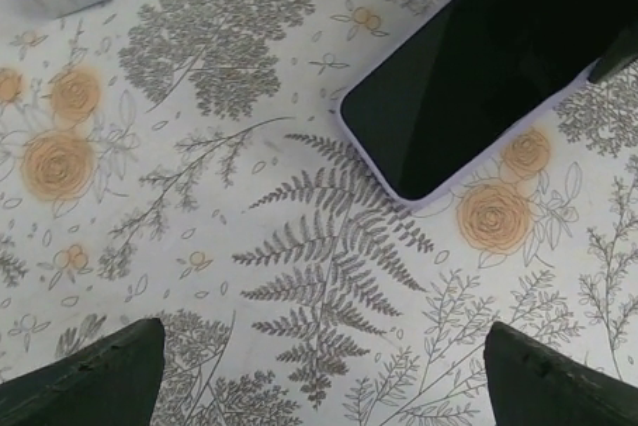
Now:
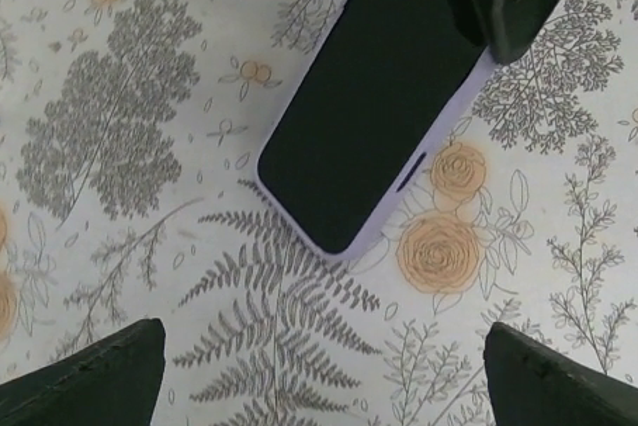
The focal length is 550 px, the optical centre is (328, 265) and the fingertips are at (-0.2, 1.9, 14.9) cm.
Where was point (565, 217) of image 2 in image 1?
[607, 212]
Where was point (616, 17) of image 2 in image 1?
out of view
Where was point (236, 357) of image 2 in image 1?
[293, 266]
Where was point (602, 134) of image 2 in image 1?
out of view
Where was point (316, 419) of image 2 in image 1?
[354, 337]
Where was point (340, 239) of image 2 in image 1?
[414, 190]
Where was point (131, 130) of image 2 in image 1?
[240, 39]
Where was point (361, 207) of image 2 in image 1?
[439, 168]
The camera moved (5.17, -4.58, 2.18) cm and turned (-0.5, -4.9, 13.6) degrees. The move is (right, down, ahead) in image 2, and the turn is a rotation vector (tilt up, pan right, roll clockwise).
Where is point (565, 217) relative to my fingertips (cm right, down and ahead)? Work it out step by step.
Same point in image 1: (607, 212)
Lens distortion: small
Corrected for the turn = (607, 212) rotated by (0.5, 4.9, -13.6) degrees = (647, 131)
Shift in y = 131 - 217 = -86 px
Pixels from centre = 131 - 265 = -134 px
Depth = (focal length · move down - pixels from centre · move ahead) / shift = (550 · (-4.58) - (-134) · 2.18) / (-86) = (-2519 - (-292.12)) / (-86) = -2226.88 / (-86) = 25.9 cm
Right of the camera = (x - centre x) · depth / focal length = (565 - 328) · 25.9 / 550 = 11.2 cm
Down from the camera = (y - centre y) · depth / focal length = (217 - 265) · 25.9 / 550 = -2.3 cm
Offset = (right, down, depth) - fingertips = (11.2, -2.3, 25.9) - (-0.2, 1.9, 14.9) = (11.4, -4.2, 11.0) cm
Would closing now pinch that exact spot? no
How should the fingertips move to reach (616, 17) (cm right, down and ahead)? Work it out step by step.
Same point in image 1: out of view, so can't triangulate
Depth by eye ≈ 26.6 cm
Right of the camera ≈ 14.1 cm
Down from the camera ≈ -12.1 cm
Offset = (right, down, depth) - fingertips = (14.1, -12.1, 26.6) - (-0.2, 1.9, 14.9) = (14.3, -14.0, 11.7) cm
Would closing now pinch that exact spot? no
